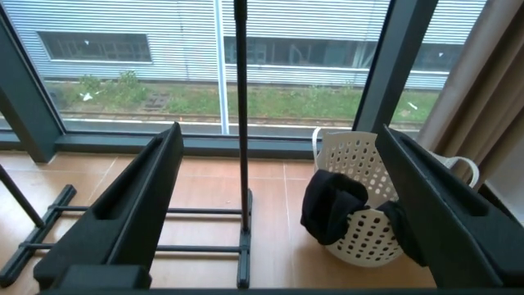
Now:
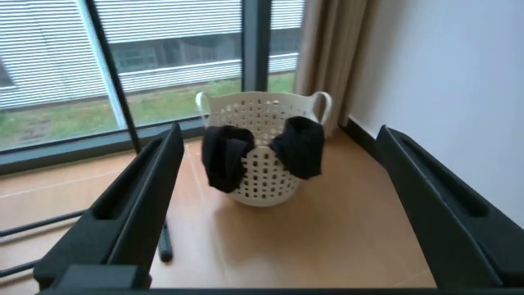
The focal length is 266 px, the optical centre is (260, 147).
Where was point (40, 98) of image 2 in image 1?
[165, 75]
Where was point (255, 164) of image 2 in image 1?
[360, 223]
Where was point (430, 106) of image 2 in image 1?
out of view
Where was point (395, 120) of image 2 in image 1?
out of view
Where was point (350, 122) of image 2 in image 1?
[486, 190]
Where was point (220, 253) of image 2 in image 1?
out of view
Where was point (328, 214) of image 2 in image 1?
out of view
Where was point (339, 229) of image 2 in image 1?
out of view
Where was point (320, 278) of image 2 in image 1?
out of view
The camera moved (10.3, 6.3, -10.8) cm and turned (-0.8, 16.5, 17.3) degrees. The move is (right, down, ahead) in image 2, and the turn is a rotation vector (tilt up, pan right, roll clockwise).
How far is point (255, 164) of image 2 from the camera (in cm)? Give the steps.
Same point in image 1: (360, 223)
Lens distortion: small
Without the rotation = (360, 223) rotated by (0.8, -16.5, -17.3) degrees = (296, 194)
Shift in x = 296 - 255 = 41 px
Pixels from centre = 296 - 260 = 36 px
Depth = (focal length * move right - pixels from centre * move ahead) / shift = (266 * 10.3 - 36 * (-10.8)) / 41 = (2739.8 - (-388.8)) / 41 = 3128.6 / 41 = 76.3 cm
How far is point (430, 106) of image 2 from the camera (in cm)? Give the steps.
Same point in image 1: out of view, so can't triangulate
Depth: about 94.1 cm
